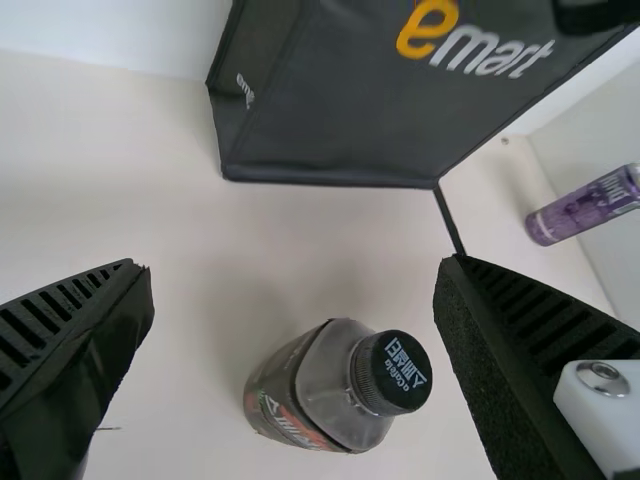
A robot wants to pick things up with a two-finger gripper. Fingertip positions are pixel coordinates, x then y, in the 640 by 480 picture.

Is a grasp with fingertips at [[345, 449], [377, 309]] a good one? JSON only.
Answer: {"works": true}

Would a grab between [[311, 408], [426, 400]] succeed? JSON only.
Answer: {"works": true}

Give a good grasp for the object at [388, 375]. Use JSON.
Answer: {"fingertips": [[353, 304], [383, 459]]}

